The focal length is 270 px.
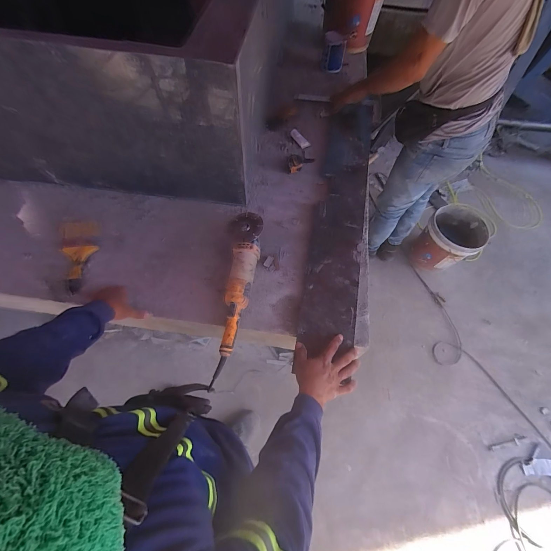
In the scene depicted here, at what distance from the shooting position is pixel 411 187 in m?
1.110

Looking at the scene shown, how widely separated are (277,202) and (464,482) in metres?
1.470

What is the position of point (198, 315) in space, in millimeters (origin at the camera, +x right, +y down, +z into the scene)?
(-208, 108, 730)

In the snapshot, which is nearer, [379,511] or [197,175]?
[197,175]

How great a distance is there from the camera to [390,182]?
1188 mm

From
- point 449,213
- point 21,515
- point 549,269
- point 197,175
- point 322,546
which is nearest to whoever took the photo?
point 21,515

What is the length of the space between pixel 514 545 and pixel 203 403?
149.4 cm

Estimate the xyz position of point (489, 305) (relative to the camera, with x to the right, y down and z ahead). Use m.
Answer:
(1.266, 0.177, 1.598)

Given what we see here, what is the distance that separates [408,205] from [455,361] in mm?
876

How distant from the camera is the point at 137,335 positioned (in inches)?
56.82

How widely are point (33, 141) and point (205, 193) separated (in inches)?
19.08

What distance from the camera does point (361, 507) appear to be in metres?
1.128

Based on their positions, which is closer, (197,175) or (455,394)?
(197,175)

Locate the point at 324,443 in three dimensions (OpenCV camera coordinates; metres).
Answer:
(0.229, 0.788, 1.264)

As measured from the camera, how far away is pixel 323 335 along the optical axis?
27.27 inches

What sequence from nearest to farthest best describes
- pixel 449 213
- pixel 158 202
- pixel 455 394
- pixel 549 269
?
pixel 158 202, pixel 455 394, pixel 449 213, pixel 549 269

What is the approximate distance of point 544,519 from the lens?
3.779 feet

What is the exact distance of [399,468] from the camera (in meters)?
1.211

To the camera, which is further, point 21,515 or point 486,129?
point 486,129

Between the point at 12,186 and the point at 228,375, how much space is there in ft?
3.687

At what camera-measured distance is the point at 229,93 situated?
583 mm

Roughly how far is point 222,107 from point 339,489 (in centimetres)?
145.3

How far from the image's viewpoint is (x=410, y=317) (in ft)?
5.120
